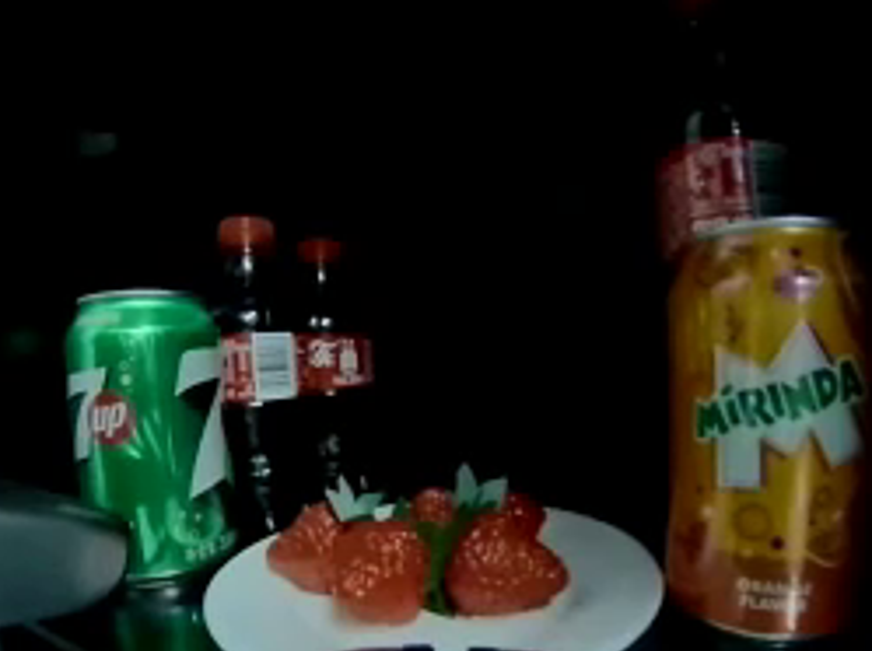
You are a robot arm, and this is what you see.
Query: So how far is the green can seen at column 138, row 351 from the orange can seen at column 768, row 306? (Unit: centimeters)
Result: Roughly 20.1 centimeters
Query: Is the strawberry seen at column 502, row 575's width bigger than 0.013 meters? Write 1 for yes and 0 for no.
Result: 1
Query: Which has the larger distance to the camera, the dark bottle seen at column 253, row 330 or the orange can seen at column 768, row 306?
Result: The dark bottle
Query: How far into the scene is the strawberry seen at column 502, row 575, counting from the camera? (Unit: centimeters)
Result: Roughly 14.1 centimeters
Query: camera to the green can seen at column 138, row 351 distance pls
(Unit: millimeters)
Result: Roughly 178 millimeters
